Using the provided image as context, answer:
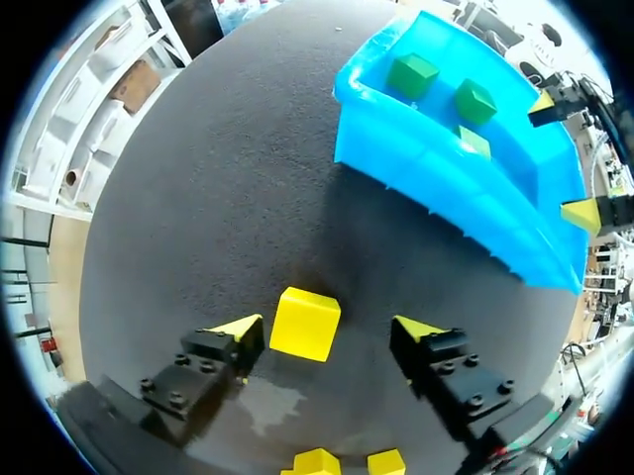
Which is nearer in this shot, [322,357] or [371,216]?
[322,357]

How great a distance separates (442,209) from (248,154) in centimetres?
13.5

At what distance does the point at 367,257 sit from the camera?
0.424 feet

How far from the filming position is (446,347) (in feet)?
0.199

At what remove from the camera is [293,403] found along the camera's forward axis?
11.7 cm

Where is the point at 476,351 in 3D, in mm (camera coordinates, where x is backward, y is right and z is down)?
(-128, 132, 97)

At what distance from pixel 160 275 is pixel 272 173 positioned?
0.114 m

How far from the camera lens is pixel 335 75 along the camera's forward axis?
14.2 centimetres

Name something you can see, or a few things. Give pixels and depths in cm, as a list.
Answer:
- dark table (198,198): 12.6 cm

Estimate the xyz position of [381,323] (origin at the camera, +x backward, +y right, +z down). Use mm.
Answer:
(-126, 36, 53)

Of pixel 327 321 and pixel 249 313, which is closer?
pixel 327 321

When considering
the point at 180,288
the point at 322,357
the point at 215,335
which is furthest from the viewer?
the point at 180,288

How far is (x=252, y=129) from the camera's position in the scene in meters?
0.133

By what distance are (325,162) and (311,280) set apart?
0.078 meters

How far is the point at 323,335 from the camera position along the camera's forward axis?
0.096 meters

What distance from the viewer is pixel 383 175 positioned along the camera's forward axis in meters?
0.117

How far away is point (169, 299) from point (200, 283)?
3.4 cm

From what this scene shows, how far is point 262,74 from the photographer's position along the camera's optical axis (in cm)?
13.9
